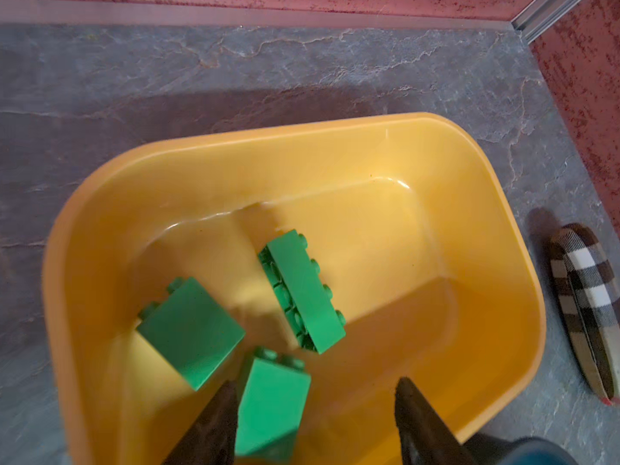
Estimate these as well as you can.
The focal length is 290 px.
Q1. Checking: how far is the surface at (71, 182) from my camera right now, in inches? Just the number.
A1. 6.5

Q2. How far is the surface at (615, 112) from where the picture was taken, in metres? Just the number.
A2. 0.381

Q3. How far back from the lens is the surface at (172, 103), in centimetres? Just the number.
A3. 19.7

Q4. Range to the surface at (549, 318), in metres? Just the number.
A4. 0.277

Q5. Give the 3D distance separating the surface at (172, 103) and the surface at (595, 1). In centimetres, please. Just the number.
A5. 54.1

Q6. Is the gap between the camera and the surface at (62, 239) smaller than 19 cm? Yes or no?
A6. yes

